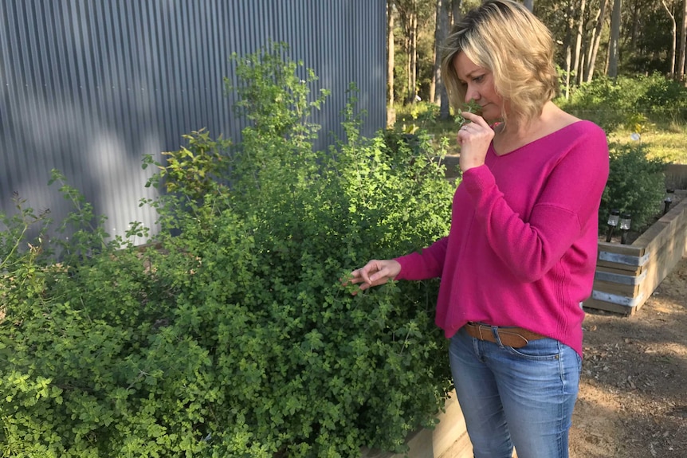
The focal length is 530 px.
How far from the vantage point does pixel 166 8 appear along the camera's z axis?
6957 millimetres

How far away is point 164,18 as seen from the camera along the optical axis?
22.8 feet

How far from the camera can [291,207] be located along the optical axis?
8.66 feet

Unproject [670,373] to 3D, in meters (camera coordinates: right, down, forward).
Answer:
(2.56, 1.13, 4.18)

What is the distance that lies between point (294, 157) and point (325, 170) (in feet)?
0.83

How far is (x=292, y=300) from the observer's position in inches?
90.7

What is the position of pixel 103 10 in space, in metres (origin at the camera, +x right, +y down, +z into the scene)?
(-2.84, -2.58, 6.32)

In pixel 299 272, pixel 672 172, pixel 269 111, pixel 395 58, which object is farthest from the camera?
pixel 395 58

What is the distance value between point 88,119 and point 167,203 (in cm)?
416

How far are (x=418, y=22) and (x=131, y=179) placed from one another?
38142 millimetres

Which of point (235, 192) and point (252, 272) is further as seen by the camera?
point (235, 192)

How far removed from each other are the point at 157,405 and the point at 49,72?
5.38 meters

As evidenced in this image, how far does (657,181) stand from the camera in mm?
6336

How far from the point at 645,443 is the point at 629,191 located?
330 cm

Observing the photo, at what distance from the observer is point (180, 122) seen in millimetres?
7332

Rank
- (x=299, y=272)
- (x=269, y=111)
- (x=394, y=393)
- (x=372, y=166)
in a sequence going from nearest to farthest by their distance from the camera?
(x=394, y=393) < (x=299, y=272) < (x=372, y=166) < (x=269, y=111)

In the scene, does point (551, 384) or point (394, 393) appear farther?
point (394, 393)

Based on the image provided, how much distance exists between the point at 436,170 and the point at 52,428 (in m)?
2.33

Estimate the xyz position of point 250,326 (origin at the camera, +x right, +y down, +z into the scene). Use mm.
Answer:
(-383, 404, 2201)

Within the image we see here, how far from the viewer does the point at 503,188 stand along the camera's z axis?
163 centimetres

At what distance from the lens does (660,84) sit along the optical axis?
19.7 m

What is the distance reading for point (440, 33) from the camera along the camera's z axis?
2398cm

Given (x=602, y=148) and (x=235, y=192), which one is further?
(x=235, y=192)
